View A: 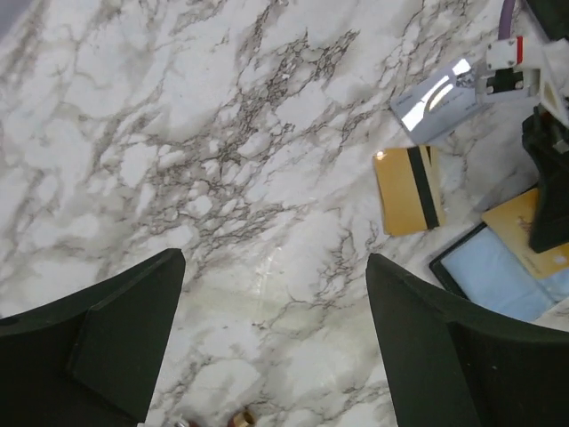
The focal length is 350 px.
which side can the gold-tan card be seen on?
right
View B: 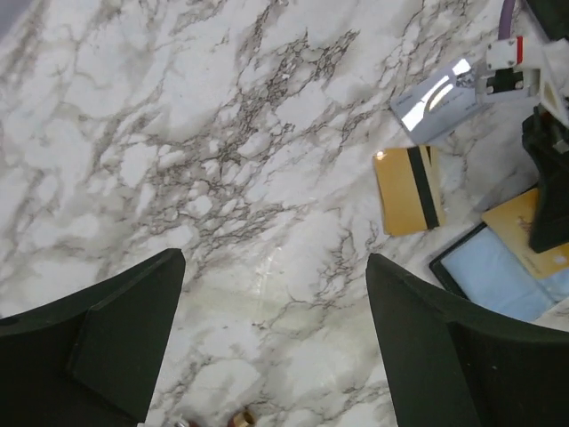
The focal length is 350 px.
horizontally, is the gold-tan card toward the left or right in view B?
right
